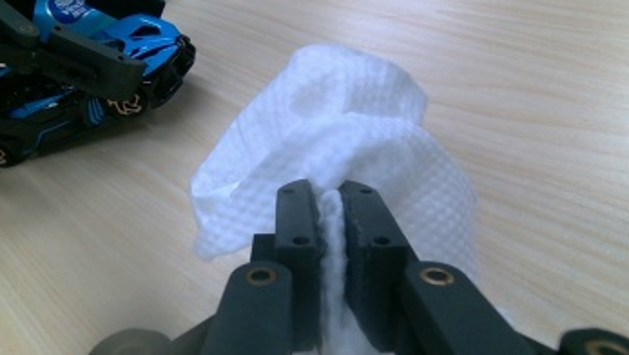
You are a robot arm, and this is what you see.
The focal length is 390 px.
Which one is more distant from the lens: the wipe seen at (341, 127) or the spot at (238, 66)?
The spot at (238, 66) is deeper.
